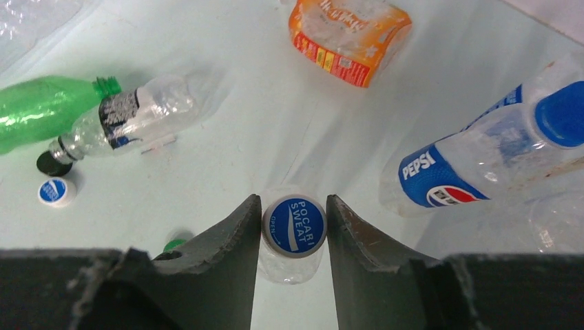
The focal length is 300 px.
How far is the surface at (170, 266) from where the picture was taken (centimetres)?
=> 6.6 centimetres
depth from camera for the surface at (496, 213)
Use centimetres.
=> 37.6 centimetres
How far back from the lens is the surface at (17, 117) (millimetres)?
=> 294 millimetres
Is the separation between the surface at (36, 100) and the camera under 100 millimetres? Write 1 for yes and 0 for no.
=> 0
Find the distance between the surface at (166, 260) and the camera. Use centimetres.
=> 7.2 centimetres
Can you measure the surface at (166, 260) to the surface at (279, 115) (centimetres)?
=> 32.2 centimetres
